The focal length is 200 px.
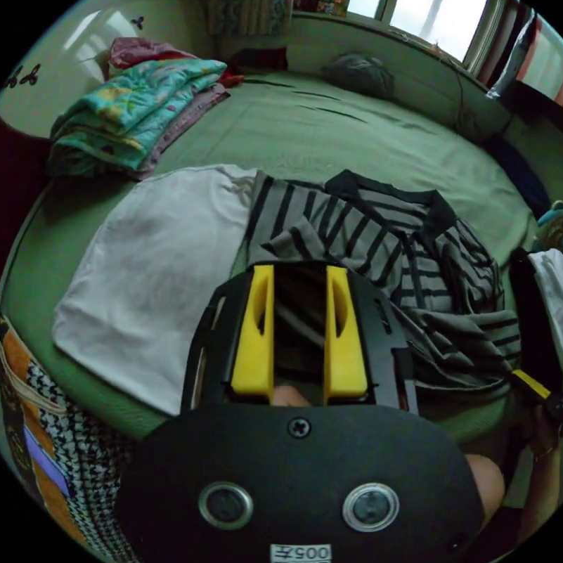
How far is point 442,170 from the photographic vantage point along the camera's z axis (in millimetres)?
411

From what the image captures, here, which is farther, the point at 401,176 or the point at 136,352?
the point at 401,176

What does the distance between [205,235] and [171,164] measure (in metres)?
0.24

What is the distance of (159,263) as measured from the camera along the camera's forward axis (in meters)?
0.24

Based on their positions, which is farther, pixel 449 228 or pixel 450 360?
pixel 449 228

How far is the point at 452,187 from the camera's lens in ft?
1.22

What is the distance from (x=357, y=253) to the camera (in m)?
0.25

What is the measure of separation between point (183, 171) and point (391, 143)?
55.6 centimetres

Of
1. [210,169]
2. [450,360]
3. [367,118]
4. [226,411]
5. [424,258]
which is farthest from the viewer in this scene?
[367,118]

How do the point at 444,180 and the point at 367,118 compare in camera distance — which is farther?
the point at 367,118

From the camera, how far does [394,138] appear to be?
1.500 ft

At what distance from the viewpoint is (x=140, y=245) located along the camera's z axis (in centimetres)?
25.0

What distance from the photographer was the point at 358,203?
28.5 centimetres

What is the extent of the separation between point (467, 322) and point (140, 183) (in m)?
0.60

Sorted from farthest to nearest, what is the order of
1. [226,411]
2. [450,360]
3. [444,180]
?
1. [444,180]
2. [450,360]
3. [226,411]

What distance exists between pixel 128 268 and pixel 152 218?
0.08 m

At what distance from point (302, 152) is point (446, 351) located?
445mm

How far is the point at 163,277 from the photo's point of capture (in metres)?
0.24

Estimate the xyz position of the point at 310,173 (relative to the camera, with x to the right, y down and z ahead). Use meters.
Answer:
(0.050, -0.200, 0.332)

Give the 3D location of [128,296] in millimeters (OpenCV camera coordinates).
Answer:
(-212, 21, 227)

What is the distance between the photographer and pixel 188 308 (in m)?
0.23

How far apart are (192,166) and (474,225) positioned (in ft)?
2.15

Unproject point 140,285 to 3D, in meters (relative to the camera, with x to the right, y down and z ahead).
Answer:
(-0.193, 0.006, 0.234)
